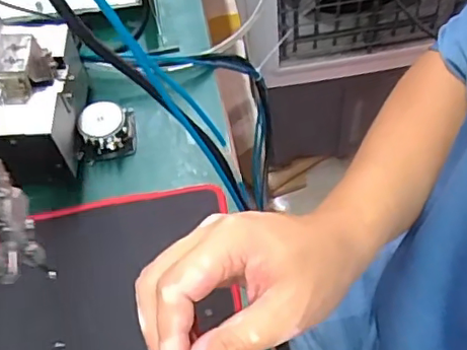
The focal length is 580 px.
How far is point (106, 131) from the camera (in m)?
0.531
